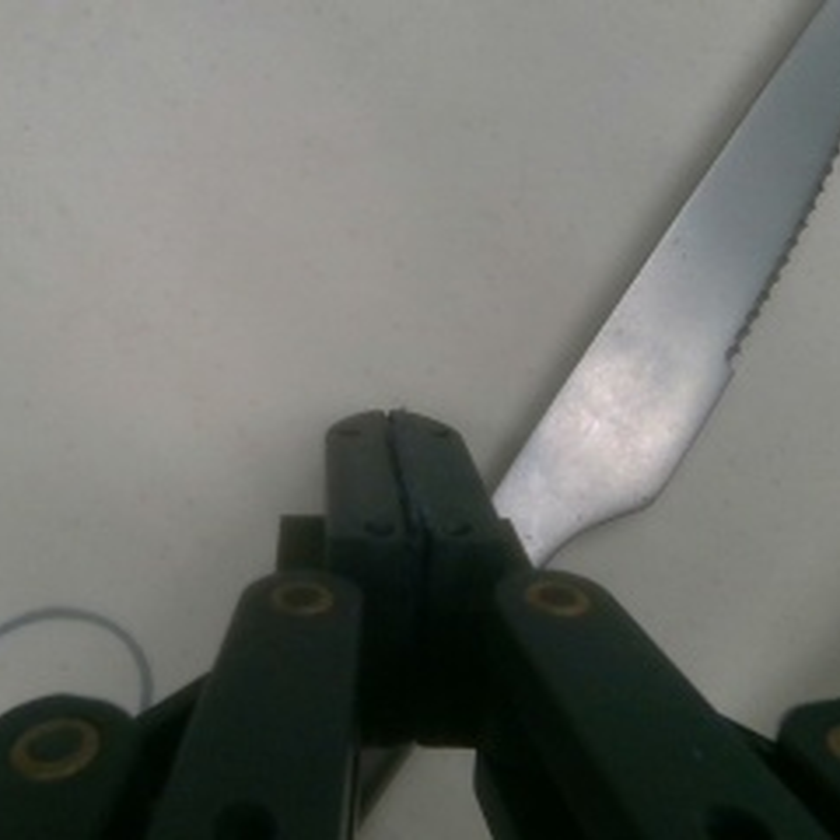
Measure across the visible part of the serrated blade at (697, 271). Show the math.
Physical size: about 1.8 cm
Opposite edges: (657, 245), (753, 308)
Size in the image = sqrt((753 - 657)^2 + (308 - 245)^2) = 115 px
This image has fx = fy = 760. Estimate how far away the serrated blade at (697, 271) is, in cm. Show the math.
Distance = focal length * physical size / size in the image = 760 * 1.8 / 115 = 11.9 cm
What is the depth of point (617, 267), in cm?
11.6
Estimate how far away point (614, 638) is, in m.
0.064
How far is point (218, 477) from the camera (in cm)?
11.2
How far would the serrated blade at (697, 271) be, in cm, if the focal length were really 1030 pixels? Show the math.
Distance = focal length * physical size / size in the image = 1030 * 1.8 / 115 = 16.1 cm
